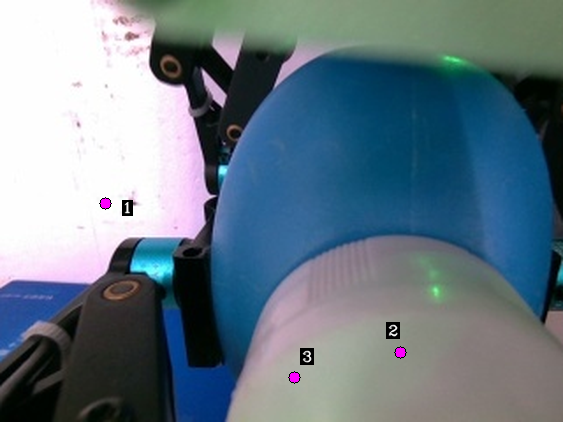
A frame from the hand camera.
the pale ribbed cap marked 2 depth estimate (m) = 0.054
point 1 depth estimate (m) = 0.347
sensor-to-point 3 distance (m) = 0.055
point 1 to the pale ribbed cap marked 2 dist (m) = 0.341
